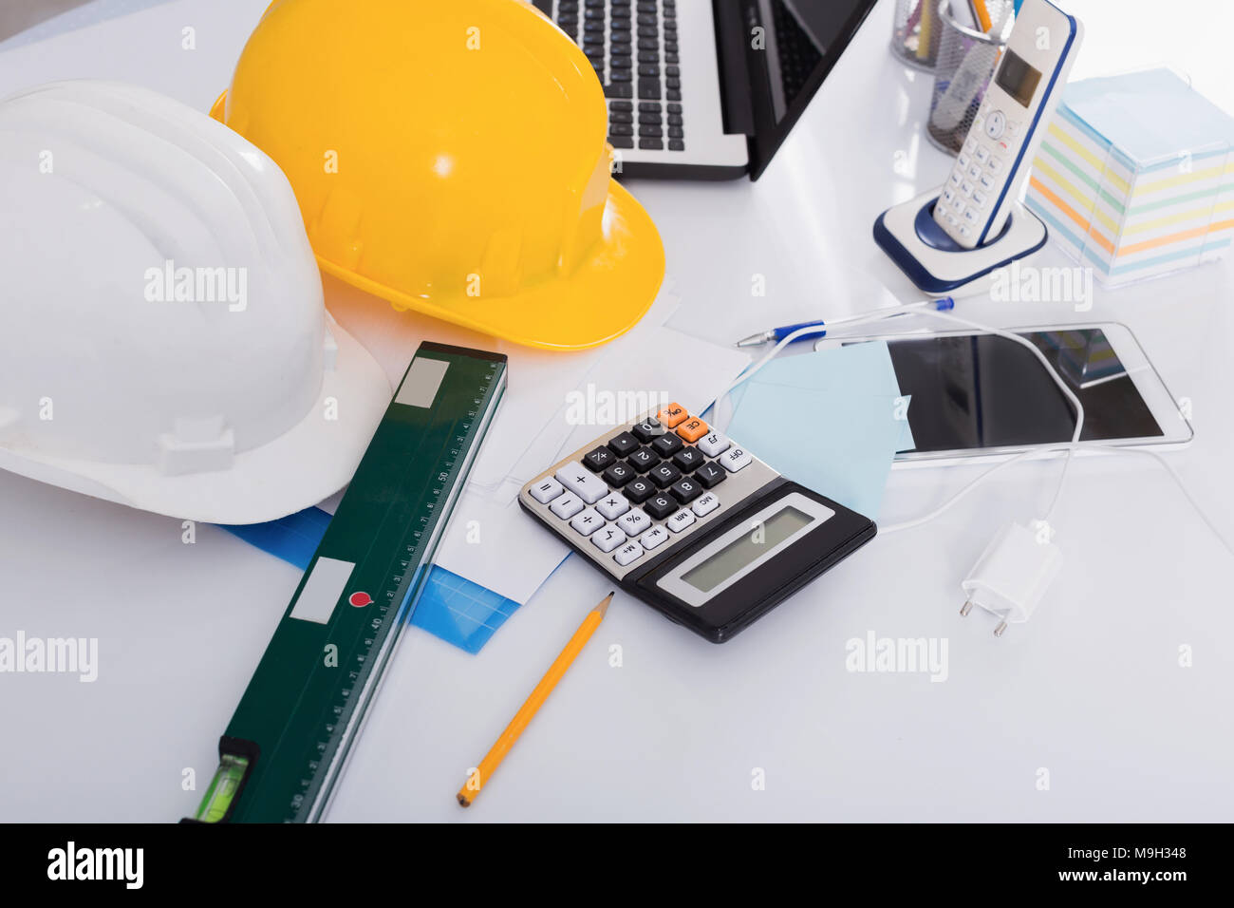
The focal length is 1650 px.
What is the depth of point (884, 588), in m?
0.804
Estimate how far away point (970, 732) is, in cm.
74.9
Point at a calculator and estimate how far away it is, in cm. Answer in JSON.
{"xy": [691, 520], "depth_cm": 80.9}
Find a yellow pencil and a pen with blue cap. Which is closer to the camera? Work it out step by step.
Yellow pencil: pixel (532, 705), depth ≈ 74.5 cm
Pen with blue cap: pixel (838, 321), depth ≈ 95.2 cm
Comparison: 74.5 < 95.2
Answer: yellow pencil
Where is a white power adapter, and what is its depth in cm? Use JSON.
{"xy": [1013, 574], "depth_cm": 79.1}
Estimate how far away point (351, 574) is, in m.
0.777
